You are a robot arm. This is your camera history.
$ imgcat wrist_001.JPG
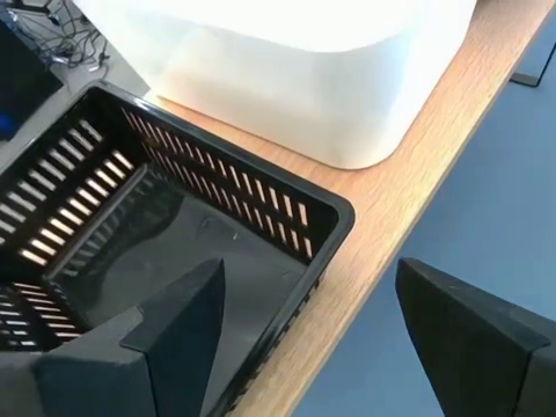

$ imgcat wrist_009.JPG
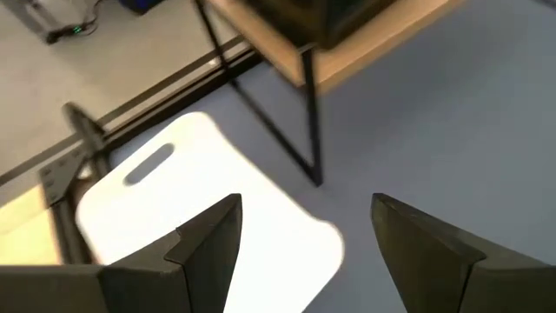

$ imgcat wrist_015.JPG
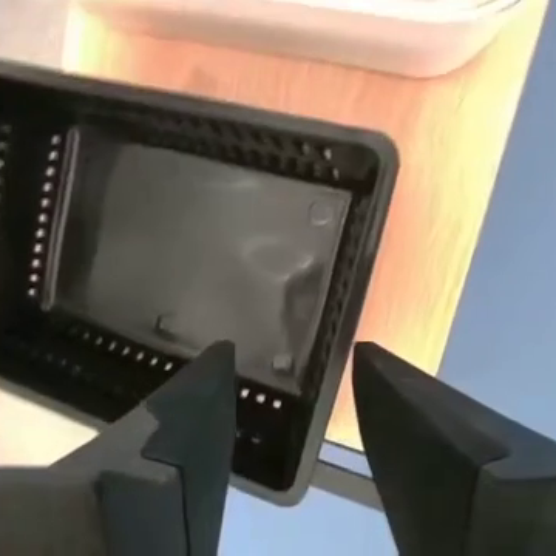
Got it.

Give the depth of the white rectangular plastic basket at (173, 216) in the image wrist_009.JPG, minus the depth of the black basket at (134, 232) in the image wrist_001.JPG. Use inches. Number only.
1.6
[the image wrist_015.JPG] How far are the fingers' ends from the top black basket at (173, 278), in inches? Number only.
4.7
